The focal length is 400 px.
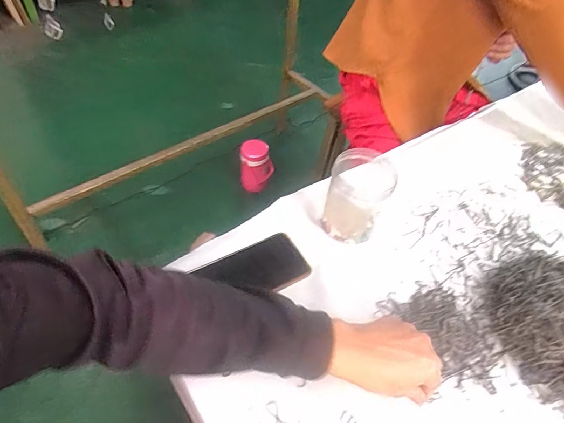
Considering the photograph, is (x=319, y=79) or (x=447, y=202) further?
(x=319, y=79)

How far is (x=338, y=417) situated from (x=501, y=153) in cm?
60.2

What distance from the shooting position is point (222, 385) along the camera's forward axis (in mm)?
442

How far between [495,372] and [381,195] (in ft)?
0.834

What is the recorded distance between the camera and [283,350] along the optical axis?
34.8 cm

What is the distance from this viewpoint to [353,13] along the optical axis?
955 mm

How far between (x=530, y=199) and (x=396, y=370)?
501mm

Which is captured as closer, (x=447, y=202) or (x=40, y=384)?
(x=447, y=202)

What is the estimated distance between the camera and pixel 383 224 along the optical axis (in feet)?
2.046

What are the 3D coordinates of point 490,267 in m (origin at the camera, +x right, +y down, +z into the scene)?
(0.307, 0.082, 0.590)

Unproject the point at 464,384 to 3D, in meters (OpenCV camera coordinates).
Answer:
(0.214, 0.203, 0.471)

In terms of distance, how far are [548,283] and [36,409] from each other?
4.027 ft

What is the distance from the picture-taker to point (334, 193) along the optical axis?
54.8 cm

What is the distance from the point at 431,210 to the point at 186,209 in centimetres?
126.3

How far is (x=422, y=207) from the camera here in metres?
0.657

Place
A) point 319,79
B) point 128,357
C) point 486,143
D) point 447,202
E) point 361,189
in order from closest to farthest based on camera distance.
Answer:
point 128,357 → point 361,189 → point 447,202 → point 486,143 → point 319,79

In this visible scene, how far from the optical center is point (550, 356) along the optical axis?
450mm

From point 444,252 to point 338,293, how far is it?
0.185 meters

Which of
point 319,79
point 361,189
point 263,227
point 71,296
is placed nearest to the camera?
point 71,296

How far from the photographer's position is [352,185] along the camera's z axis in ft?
1.703

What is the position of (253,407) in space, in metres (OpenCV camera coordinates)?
(-0.031, 0.212, 0.435)

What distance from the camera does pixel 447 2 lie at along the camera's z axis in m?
0.840

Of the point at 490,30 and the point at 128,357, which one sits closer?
the point at 128,357
